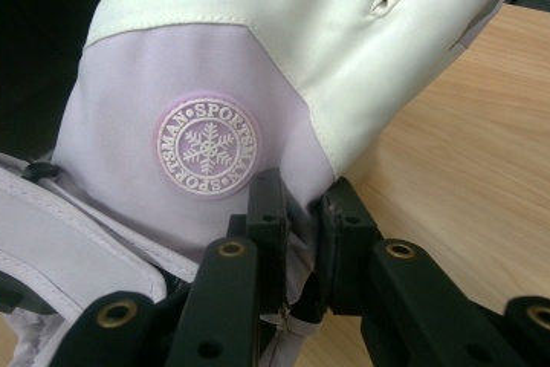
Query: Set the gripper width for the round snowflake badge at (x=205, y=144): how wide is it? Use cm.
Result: 2.7 centimeters.
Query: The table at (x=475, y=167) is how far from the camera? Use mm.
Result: 261 millimeters.
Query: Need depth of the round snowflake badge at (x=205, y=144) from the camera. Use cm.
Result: 8.9 centimeters.
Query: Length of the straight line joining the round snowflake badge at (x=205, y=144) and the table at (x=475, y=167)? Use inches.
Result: 9.9 inches.
